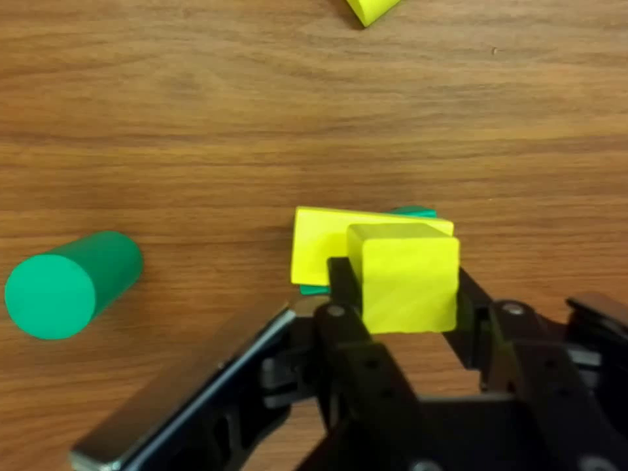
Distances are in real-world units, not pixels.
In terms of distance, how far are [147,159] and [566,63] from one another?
20.1 centimetres

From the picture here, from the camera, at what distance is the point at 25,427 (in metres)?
0.240

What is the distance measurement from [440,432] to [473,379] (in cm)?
17.9

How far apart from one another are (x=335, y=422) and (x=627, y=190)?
0.209 m

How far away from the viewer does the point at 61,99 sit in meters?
0.217

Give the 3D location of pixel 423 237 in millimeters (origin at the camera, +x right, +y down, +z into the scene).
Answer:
(34, 1, 151)

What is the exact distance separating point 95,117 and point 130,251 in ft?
0.206

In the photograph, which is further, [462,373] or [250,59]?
[462,373]

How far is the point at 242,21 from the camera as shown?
0.216 metres

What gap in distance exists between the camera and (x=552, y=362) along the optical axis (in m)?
0.097

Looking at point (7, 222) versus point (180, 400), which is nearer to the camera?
point (180, 400)

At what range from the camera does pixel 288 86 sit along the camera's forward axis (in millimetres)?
221

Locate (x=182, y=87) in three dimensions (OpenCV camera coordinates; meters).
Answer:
(-0.060, -0.067, 0.219)

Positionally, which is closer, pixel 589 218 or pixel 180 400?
pixel 180 400

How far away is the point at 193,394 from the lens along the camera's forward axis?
0.307 feet

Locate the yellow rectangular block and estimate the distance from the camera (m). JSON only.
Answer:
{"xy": [317, 245], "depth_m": 0.191}

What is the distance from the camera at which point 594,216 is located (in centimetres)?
23.7

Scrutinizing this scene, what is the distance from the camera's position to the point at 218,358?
10.5 cm
